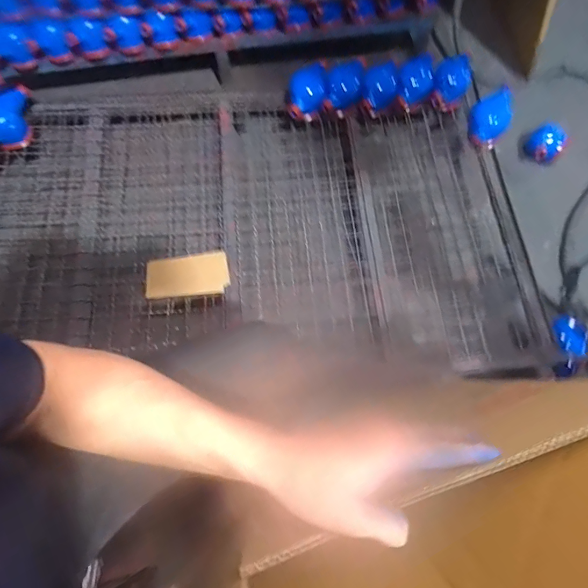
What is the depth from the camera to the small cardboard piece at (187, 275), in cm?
76.7
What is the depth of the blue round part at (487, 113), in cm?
83.6
